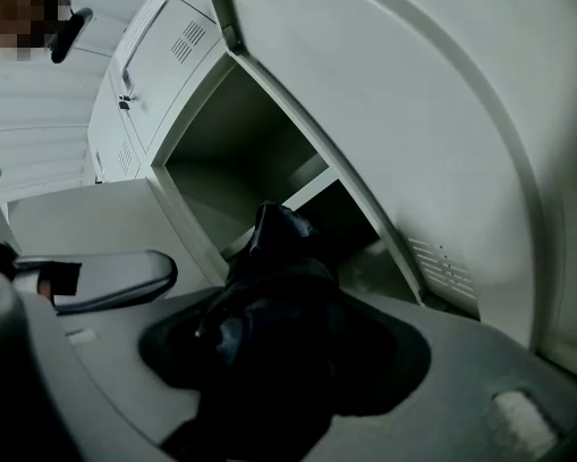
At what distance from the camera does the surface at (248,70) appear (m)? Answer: 0.146
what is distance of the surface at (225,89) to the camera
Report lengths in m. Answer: 0.238
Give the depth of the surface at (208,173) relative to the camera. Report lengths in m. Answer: 0.419
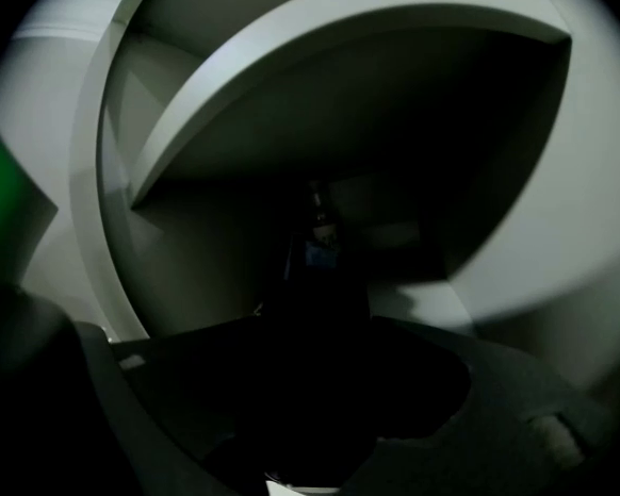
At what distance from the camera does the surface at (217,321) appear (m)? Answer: 0.180
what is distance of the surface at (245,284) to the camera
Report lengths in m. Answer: 0.233
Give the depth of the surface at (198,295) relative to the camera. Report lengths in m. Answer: 0.166
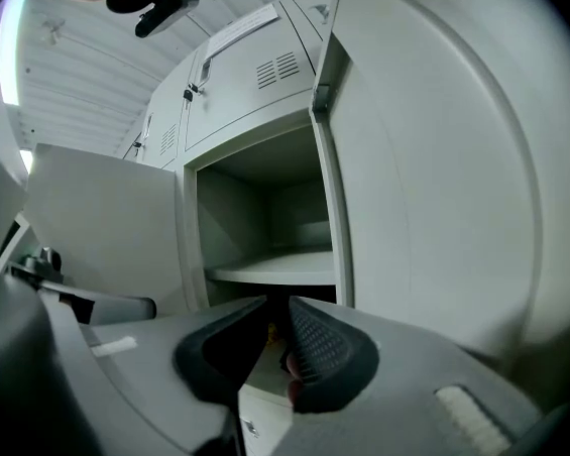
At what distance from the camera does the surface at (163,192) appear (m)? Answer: 0.231
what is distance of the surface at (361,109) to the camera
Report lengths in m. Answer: 0.080
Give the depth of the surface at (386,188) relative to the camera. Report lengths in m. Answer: 0.078
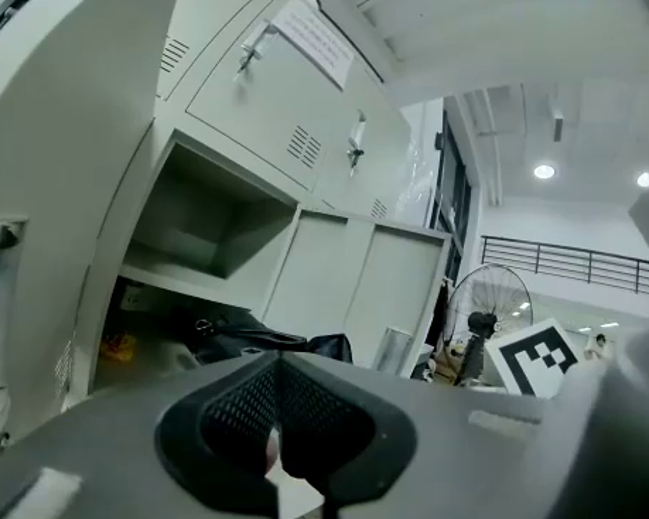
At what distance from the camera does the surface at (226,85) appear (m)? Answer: 0.245
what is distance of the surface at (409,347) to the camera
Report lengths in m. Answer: 0.282
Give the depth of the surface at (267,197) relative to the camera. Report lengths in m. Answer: 0.487
